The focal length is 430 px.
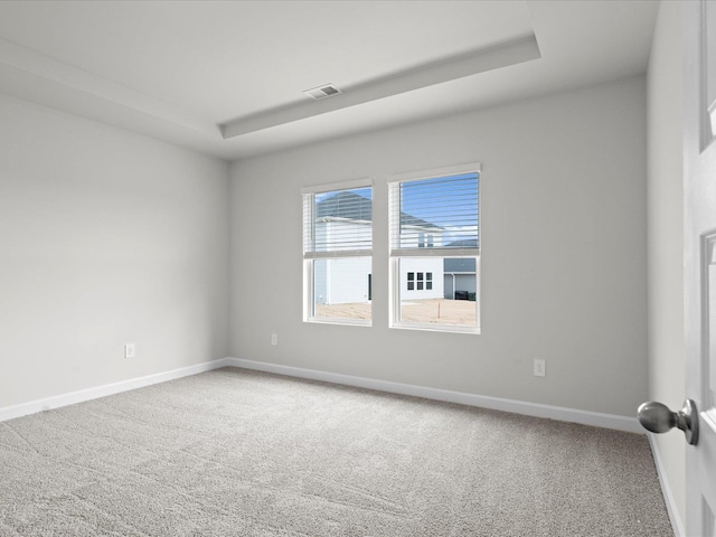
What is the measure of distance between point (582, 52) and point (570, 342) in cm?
199

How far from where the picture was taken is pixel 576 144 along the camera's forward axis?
3.21 metres

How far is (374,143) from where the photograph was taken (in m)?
4.19

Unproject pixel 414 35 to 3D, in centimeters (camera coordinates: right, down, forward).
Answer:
(36, -149, 276)

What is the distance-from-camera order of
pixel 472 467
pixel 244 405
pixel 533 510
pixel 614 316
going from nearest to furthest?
pixel 533 510, pixel 472 467, pixel 614 316, pixel 244 405

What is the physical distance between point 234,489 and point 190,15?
2663 millimetres

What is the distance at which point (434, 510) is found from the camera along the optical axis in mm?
2047

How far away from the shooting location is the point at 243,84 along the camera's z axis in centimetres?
344

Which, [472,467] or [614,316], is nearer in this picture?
[472,467]

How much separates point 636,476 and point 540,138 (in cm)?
237

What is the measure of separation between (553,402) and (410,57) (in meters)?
2.76

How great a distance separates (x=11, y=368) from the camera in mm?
3330

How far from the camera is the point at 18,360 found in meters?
3.37

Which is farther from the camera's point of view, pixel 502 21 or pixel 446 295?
pixel 446 295

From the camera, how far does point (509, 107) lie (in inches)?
137

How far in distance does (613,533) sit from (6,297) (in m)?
4.15

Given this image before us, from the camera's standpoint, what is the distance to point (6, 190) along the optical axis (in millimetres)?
3291

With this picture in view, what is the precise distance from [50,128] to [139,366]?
2.25 metres

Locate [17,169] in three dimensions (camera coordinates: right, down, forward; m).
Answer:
(-2.64, -0.77, 3.35)

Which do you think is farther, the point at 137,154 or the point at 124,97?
the point at 137,154

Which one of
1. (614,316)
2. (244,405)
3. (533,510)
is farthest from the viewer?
(244,405)

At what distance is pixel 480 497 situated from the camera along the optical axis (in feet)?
7.13

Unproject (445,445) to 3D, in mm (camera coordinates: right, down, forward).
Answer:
(569, 1149, 2805)
